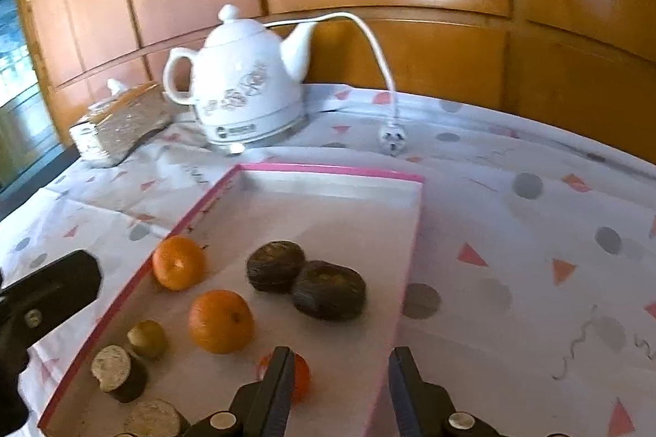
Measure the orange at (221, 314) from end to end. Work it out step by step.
True span ≈ 3.7 cm
Edge pixels: (221, 289), (221, 354)
Span in pixels = 354 - 289 = 65 px
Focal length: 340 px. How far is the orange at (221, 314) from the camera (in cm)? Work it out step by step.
Depth = focal length * true span / span in pixels = 340 * 3.7 / 65 = 19.4 cm
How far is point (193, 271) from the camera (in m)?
0.232
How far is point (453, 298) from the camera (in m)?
0.220
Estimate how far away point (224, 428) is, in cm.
7.0
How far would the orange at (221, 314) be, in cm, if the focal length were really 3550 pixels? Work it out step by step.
Depth = focal length * true span / span in pixels = 3550 * 3.7 / 65 = 202.1 cm
